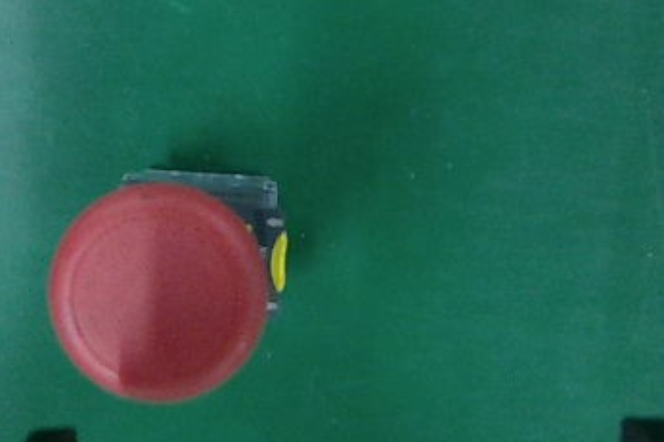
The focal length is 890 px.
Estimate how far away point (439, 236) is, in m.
0.223
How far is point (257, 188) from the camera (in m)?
0.219
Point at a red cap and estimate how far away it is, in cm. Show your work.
Position in the image: (155, 287)
Endpoints: (50, 292), (266, 292)
Size in pixels = 266 - 50 = 216 px
True size ~ 3.9 cm
Depth = focal length * true size / size in pixels = 890 * 3.9 / 216 = 16.1 cm
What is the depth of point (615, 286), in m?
0.222
